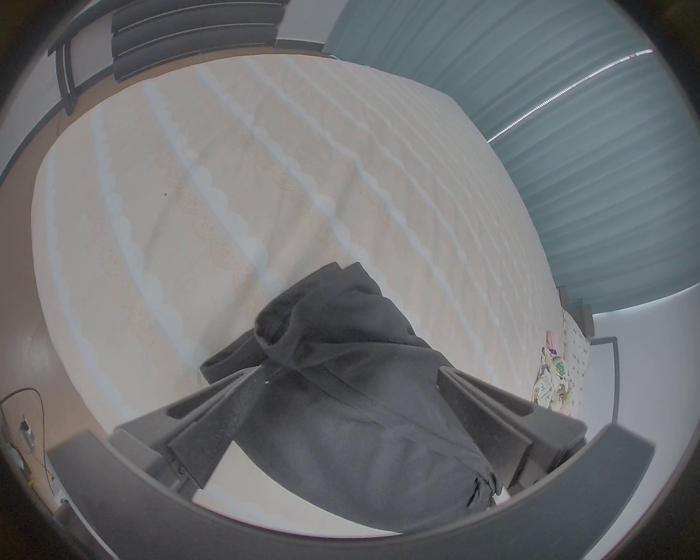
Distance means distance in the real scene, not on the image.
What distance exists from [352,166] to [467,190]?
0.961ft

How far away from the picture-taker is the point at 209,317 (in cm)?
11.0

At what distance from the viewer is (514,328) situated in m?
0.329

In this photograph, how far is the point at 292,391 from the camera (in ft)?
0.402

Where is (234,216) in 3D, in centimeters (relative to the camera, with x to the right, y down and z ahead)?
(-9.1, -5.0, 13.1)

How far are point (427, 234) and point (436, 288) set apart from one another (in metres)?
0.072

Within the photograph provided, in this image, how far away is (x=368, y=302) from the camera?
6.16 inches

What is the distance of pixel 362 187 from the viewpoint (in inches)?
7.87

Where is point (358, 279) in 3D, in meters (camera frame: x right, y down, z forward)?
(0.007, 0.000, 0.161)

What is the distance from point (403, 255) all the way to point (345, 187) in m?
0.097

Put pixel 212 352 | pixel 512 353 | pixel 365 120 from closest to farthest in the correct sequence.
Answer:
pixel 212 352, pixel 365 120, pixel 512 353

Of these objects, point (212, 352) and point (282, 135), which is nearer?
point (212, 352)

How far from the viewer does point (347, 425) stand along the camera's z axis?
129 mm

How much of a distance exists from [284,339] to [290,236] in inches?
3.18

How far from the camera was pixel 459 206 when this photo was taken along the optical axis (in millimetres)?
301

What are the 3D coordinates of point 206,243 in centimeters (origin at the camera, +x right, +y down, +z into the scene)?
(-10.5, -2.7, 11.7)

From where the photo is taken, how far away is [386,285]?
0.185 m

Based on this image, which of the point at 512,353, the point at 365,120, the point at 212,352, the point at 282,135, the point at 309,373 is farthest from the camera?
the point at 512,353

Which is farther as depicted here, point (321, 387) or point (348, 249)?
point (348, 249)

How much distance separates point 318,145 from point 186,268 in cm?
18.4

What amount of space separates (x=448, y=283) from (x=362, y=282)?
0.141m

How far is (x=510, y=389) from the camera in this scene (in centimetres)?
28.0

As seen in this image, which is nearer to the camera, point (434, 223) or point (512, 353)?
point (434, 223)
